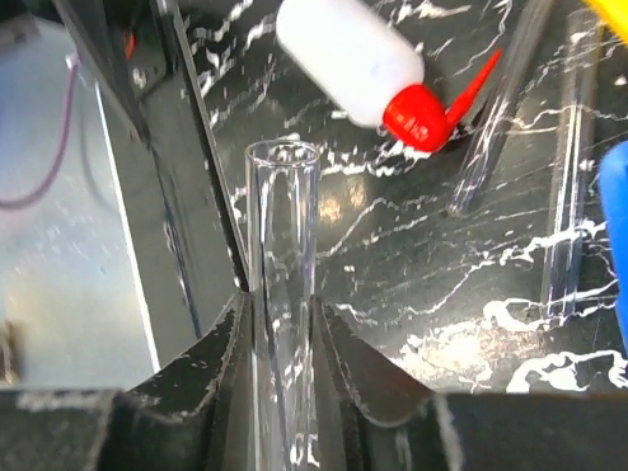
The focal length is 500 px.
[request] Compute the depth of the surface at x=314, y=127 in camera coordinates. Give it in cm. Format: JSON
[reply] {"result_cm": 39.4}
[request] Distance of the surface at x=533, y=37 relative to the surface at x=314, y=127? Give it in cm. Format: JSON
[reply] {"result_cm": 16.2}
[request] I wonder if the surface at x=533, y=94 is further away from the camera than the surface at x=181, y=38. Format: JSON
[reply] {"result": false}
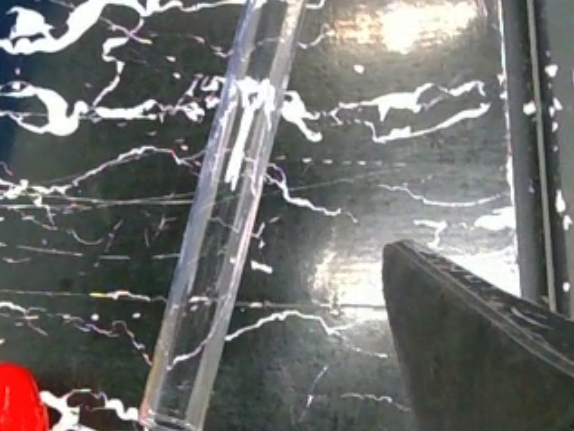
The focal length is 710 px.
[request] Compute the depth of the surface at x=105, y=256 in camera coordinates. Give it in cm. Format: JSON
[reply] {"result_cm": 27.8}
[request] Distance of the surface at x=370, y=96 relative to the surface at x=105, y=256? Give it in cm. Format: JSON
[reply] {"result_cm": 12.2}
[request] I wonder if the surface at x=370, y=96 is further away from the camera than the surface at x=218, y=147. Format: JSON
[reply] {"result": true}
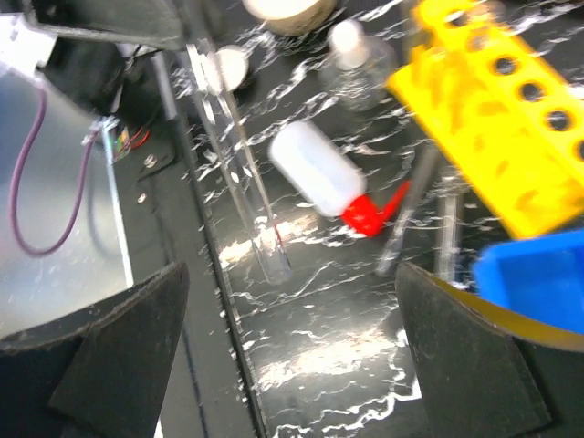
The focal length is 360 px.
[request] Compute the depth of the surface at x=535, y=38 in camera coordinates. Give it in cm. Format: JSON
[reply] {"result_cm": 37.7}
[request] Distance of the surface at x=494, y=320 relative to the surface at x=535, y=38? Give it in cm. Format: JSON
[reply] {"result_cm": 42.3}
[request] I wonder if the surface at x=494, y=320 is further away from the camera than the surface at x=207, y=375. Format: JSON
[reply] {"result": false}
